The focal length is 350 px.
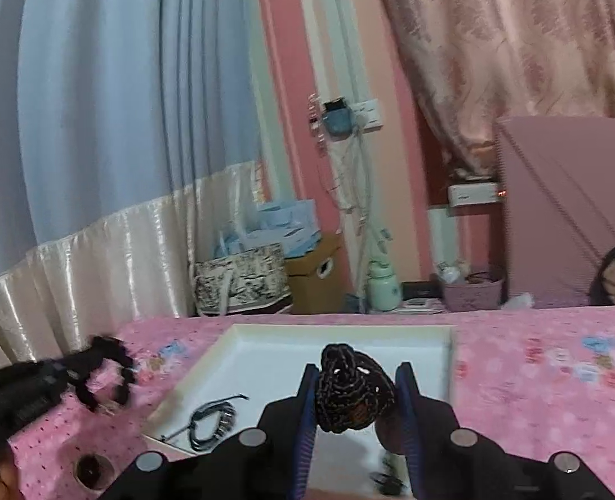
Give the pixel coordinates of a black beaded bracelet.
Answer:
(352, 391)

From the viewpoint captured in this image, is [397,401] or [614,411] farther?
[614,411]

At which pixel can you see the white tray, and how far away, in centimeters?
(299, 332), 48.1 centimeters

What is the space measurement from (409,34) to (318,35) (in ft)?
1.023

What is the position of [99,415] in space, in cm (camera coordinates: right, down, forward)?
(-31.1, 22.6, 39.6)

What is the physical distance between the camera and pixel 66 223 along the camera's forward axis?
0.564 meters

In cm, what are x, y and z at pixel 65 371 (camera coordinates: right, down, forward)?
(-18.3, 8.2, 19.9)

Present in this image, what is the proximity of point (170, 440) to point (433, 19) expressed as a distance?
1110mm

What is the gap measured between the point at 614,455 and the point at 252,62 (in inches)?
51.73

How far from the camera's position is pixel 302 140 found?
112.3 centimetres

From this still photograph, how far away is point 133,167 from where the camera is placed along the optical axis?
0.681 metres

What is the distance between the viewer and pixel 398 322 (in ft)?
1.454

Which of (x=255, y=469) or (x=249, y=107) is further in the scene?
(x=249, y=107)

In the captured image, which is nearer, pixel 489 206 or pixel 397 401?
pixel 397 401

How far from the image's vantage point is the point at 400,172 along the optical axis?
3.407 ft

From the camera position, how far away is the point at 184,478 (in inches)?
2.51

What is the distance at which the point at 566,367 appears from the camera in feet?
0.929

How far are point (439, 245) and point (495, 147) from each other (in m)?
0.368

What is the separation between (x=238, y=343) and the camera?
0.518 m
